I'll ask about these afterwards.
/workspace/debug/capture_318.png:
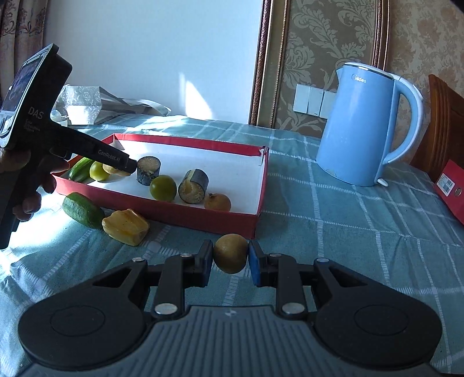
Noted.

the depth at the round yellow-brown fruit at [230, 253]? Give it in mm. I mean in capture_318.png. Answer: Looks like 128 millimetres.
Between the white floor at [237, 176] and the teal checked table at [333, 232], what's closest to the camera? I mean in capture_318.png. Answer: The teal checked table is closer to the camera.
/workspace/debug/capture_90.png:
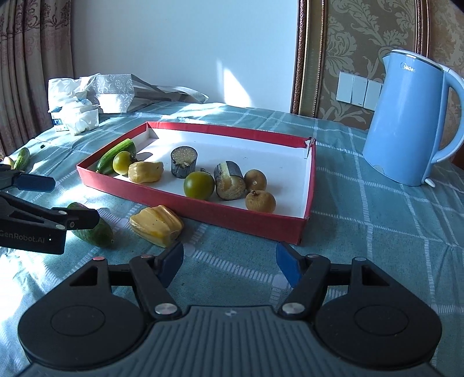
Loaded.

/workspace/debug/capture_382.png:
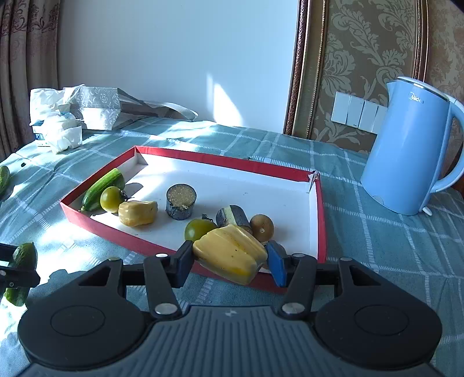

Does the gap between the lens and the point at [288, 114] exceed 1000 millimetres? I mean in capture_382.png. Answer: No.
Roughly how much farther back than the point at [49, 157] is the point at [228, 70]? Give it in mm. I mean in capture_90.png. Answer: 320 millimetres more distance.
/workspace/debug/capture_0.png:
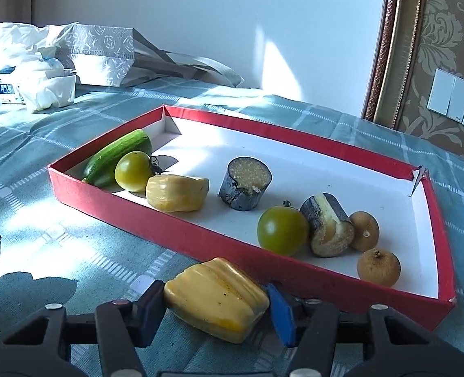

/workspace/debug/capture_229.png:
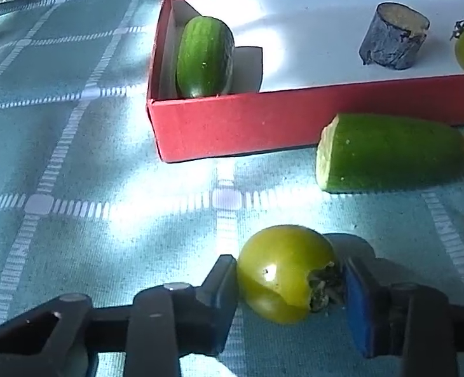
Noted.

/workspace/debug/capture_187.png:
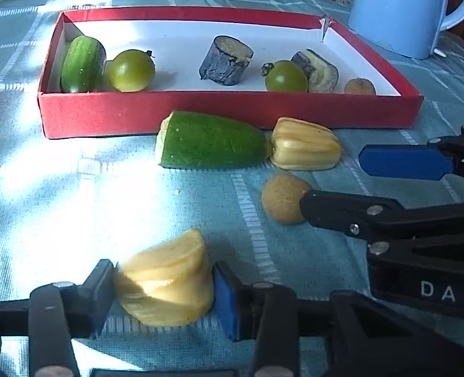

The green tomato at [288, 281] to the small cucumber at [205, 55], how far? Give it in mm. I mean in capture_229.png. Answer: Best guess: 150 millimetres.
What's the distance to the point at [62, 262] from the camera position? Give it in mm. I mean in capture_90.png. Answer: 169 millimetres.
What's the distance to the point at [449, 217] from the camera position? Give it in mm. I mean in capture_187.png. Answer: About 115 millimetres.
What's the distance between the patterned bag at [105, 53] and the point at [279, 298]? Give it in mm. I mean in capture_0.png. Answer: They're about 574 millimetres apart.
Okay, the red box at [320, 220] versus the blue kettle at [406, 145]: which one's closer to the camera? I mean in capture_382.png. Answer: The red box is nearer the lens.
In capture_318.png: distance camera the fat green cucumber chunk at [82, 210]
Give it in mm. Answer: I'd say 209 millimetres.
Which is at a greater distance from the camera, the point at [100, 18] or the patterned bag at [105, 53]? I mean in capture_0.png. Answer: the point at [100, 18]
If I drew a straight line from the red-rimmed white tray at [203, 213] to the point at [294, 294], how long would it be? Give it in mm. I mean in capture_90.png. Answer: Looks like 157 millimetres.
